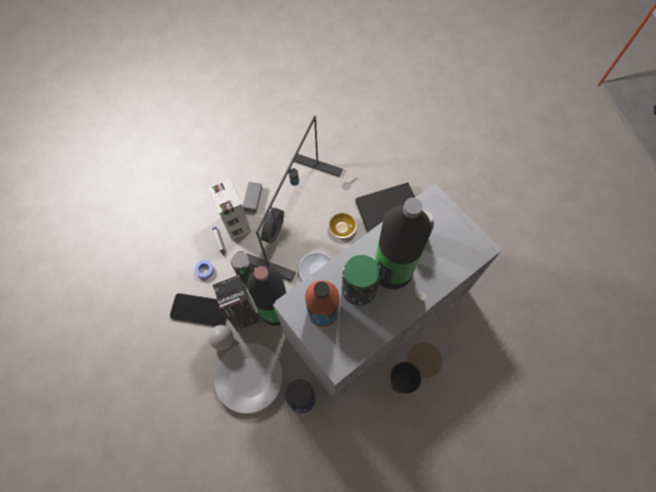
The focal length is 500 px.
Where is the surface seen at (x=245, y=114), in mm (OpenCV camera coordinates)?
(-278, -444, 1663)

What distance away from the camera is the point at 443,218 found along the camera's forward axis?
3.820ft

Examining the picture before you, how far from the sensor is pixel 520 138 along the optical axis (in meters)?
1.611

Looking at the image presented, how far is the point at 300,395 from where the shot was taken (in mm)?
1176

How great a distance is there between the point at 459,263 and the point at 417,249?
0.260 meters

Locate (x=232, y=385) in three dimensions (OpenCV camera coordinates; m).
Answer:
(-0.255, 0.372, 1.310)

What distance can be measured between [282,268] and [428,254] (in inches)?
18.56

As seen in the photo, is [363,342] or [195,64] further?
[195,64]

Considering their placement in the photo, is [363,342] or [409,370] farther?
[409,370]

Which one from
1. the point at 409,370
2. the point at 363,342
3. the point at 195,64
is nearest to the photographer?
the point at 363,342

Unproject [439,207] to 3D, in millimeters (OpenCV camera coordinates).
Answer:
(260, -90, 1176)

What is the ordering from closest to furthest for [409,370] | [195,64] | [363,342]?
[363,342], [409,370], [195,64]

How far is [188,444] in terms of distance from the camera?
4.124ft

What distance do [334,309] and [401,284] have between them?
176 mm

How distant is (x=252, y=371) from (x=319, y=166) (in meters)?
0.658

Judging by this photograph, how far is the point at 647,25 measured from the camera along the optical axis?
1792 mm

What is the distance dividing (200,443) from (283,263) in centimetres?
52.9

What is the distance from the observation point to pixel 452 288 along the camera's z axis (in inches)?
43.21

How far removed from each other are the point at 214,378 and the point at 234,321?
0.542ft

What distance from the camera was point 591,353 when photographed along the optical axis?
134.3cm

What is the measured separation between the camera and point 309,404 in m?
1.185

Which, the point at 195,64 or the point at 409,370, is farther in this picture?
the point at 195,64

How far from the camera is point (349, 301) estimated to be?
1.076 meters
